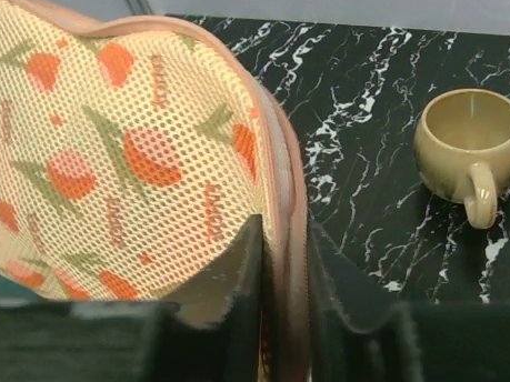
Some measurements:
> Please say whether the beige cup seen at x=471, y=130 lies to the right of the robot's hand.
Yep
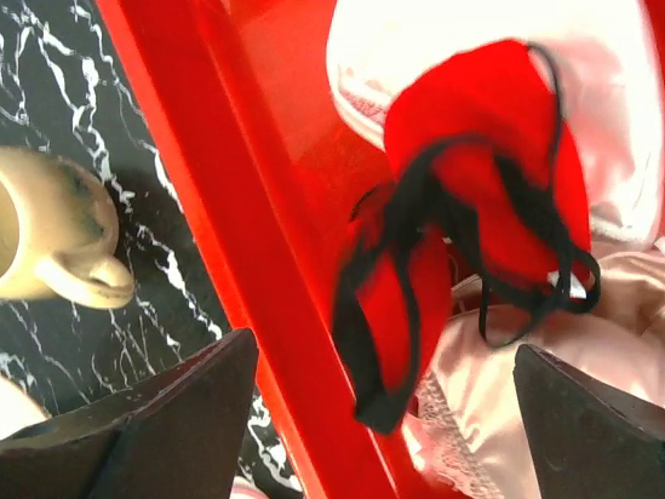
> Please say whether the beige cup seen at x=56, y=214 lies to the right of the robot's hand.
Nope
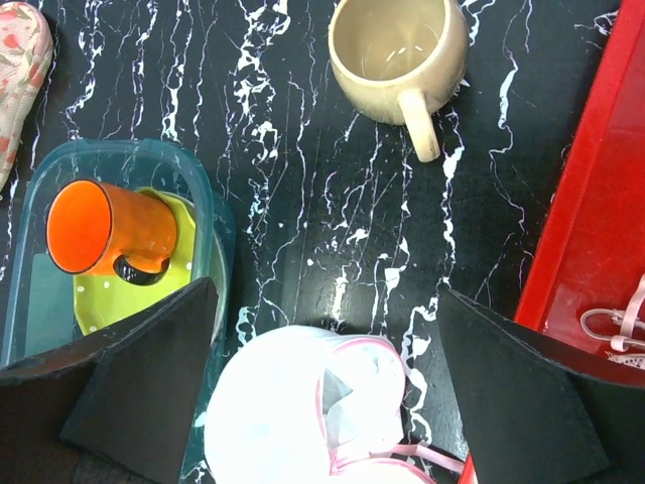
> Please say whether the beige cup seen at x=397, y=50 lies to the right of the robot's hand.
Yep
